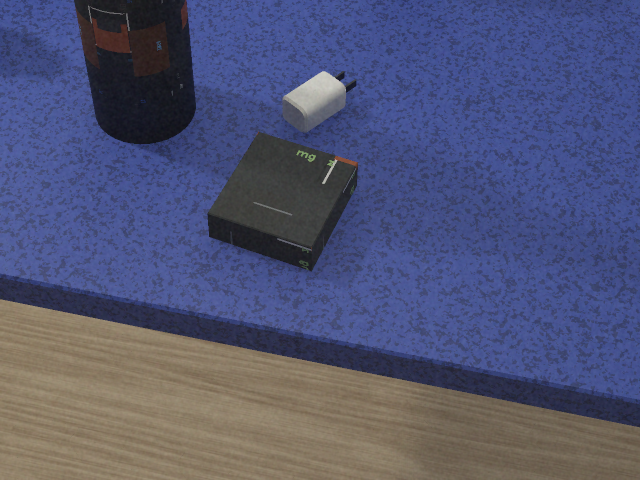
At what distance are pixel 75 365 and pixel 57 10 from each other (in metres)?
0.778

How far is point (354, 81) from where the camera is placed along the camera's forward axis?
875 mm

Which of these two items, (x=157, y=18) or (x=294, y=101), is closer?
(x=157, y=18)

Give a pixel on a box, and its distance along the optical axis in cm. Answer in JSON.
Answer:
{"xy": [283, 200], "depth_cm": 78.4}

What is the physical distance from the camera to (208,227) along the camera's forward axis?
31.02 inches

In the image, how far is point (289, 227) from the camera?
2.524 ft

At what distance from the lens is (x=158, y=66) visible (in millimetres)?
799

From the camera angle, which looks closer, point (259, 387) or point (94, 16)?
point (94, 16)

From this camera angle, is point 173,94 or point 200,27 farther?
point 200,27

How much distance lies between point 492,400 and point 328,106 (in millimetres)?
840

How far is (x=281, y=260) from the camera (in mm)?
783

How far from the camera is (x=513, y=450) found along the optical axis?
60.97 inches

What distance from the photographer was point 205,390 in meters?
1.599

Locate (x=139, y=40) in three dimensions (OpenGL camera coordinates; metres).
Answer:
(-0.121, 0.134, -0.776)

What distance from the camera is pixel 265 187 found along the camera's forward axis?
2.597 feet

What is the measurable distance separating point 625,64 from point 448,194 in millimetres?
205

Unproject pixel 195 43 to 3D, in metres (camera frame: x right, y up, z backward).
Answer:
(-0.099, 0.157, -0.923)

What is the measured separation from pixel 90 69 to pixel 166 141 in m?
0.078
